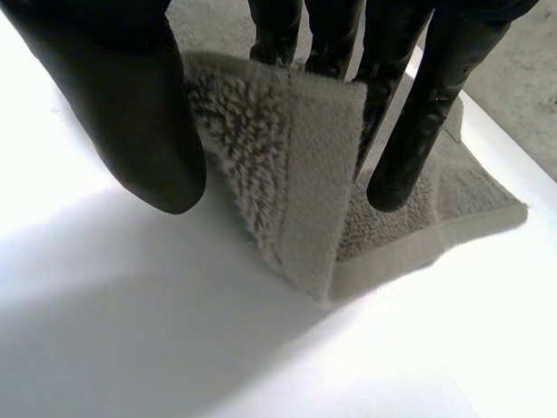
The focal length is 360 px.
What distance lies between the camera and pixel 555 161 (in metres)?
0.56

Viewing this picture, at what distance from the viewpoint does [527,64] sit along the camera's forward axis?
569 mm

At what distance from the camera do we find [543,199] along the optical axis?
50.5 cm

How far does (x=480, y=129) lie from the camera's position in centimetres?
54.1

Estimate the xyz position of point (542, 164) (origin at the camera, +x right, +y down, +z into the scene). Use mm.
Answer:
(428, -73, 572)

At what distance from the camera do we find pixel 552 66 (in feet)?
1.80

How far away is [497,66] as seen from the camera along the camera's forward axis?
1.968 feet

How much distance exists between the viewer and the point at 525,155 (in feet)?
1.86

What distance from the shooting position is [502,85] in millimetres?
598

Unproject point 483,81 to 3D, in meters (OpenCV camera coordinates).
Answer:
(0.359, -0.223, 0.618)

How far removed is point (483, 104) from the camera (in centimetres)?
62.1
